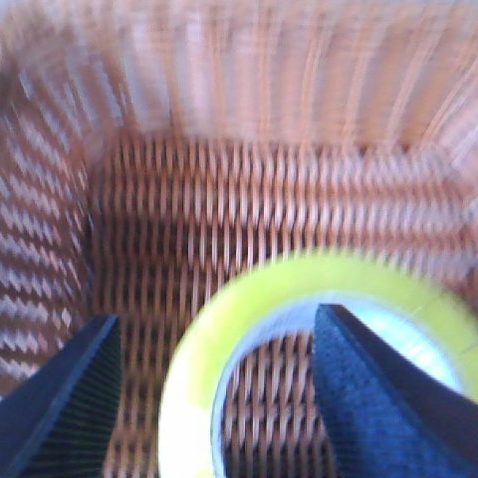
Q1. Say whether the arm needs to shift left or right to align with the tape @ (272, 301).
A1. right

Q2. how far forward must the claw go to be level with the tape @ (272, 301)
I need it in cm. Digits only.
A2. 5.3

